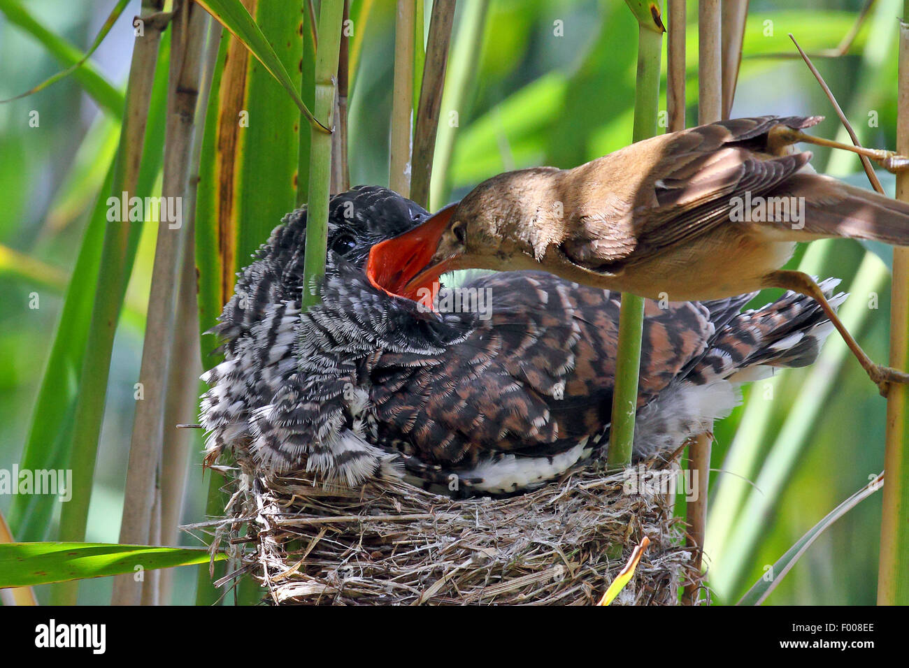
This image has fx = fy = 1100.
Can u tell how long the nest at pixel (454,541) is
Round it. I make the nest at pixel (454,541) about 5 inches.
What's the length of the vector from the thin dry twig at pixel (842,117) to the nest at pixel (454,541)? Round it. About 5 inches, straight-line.
